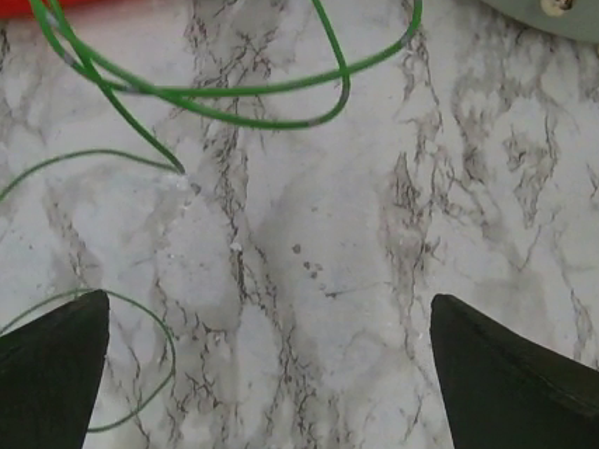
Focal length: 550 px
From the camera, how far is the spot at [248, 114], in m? 0.362m
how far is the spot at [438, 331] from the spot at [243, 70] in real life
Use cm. 27.4cm
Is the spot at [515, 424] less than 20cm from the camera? Yes
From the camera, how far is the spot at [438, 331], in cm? 14.1cm
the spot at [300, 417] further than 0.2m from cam Yes
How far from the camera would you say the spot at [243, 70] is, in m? 0.370m
